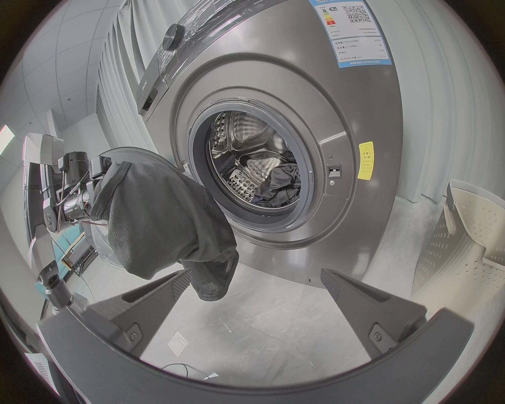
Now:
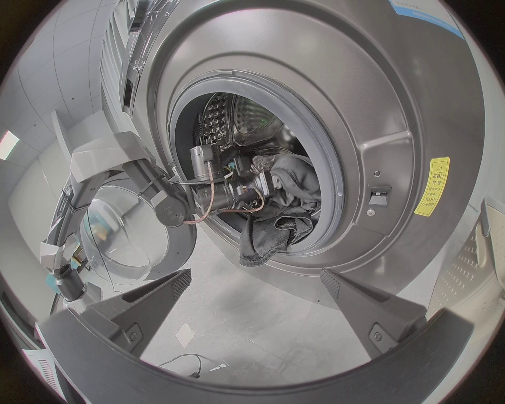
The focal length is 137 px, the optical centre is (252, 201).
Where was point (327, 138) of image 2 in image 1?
[300, 139]
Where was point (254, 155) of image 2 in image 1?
[248, 158]
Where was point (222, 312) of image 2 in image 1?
[221, 302]
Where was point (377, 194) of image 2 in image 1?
[333, 170]
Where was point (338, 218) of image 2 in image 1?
[312, 190]
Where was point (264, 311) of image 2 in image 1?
[261, 297]
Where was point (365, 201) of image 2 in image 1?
[327, 176]
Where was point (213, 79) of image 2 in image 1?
[232, 101]
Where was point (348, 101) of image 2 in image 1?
[310, 118]
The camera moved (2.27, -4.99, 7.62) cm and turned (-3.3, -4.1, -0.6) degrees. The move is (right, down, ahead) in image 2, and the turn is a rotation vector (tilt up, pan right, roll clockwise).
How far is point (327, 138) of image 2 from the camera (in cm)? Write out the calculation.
In image 1: (300, 139)
Lens distortion: too large to triangulate
Depth ≈ 9.6 cm
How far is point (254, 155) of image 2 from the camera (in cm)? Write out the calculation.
In image 1: (248, 158)
Lens distortion: small
Corrected for the turn = (248, 158) rotated by (3.3, 4.1, 0.6) degrees = (258, 149)
Parallax in y = 149 − 155 = -6 px, too small to triangulate
Depth ≈ 53.1 cm
